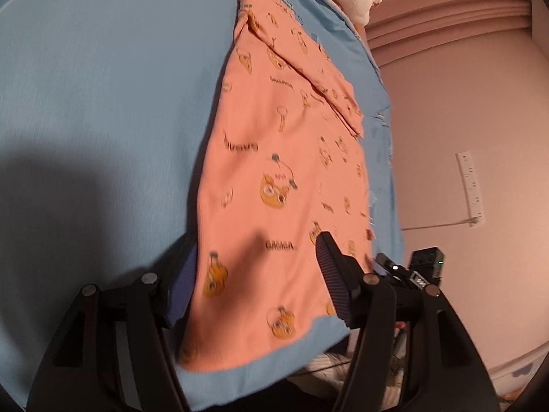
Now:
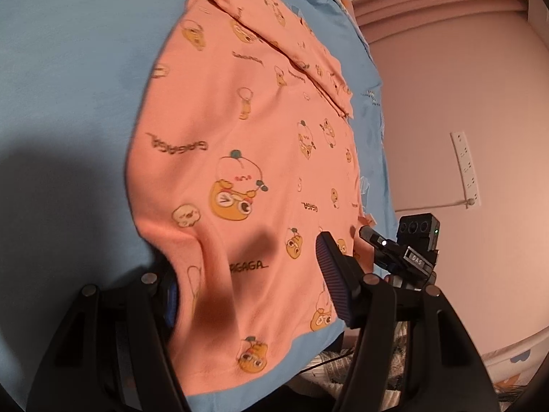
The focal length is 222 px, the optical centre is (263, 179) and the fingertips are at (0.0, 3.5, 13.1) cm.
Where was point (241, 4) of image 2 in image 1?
[274, 34]
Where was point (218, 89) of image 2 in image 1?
[263, 105]
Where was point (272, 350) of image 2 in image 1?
[299, 321]
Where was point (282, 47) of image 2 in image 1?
[306, 73]
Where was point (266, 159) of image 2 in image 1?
[296, 164]
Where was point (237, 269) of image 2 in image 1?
[275, 245]
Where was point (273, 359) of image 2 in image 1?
[300, 329]
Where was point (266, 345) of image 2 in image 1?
[293, 315]
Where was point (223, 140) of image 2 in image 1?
[267, 145]
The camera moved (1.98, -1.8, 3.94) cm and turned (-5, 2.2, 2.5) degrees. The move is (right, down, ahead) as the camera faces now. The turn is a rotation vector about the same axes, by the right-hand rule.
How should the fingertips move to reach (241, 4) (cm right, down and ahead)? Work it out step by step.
Match in image 1: (274, 34)
Lens distortion: too large to triangulate
Depth ≈ 17.6 cm
Right of the camera ≈ -2.3 cm
Down from the camera ≈ -18.1 cm
From the fingertips = (right, down, depth) − fingertips = (-2.3, -18.1, 17.6) − (0.0, 3.5, 13.1) = (-2.3, -21.6, 4.5) cm
Between the fingers? no
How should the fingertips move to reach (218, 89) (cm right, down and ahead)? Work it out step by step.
Match in image 1: (263, 105)
Lens distortion: too large to triangulate
Depth ≈ 13.7 cm
Right of the camera ≈ -3.0 cm
Down from the camera ≈ -6.0 cm
From the fingertips = (right, down, depth) − fingertips = (-3.0, -6.0, 13.7) − (0.0, 3.5, 13.1) = (-3.0, -9.5, 0.6) cm
Between the fingers? no
